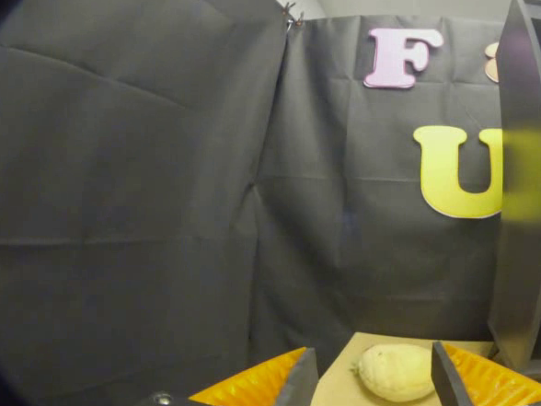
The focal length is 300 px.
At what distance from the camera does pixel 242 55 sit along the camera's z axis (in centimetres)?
91.6

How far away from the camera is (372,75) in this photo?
2.973ft

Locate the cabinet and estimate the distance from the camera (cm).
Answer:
(523,180), 41.3 cm

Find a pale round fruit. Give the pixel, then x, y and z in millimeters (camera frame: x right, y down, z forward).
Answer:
[395,371], at (212, 384, 456)

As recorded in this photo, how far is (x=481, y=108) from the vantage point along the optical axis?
0.721 meters

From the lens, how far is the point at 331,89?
962 millimetres

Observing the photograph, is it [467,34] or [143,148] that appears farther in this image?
[467,34]

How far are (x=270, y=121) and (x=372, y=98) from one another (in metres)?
0.370

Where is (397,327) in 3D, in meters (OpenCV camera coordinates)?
(0.368, 0.454, 0.790)

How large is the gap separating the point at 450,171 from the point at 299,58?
761 mm

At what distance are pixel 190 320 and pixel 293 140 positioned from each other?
713 mm

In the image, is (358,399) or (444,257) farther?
(444,257)

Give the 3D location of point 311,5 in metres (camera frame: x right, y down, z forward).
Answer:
(0.163, -1.857, 1.955)

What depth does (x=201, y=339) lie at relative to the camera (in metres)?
0.776

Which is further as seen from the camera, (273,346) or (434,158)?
(273,346)

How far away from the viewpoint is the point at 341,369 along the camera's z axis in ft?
2.068

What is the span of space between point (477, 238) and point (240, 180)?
75.1 cm

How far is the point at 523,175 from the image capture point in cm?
42.0

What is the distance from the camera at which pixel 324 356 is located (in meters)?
0.921
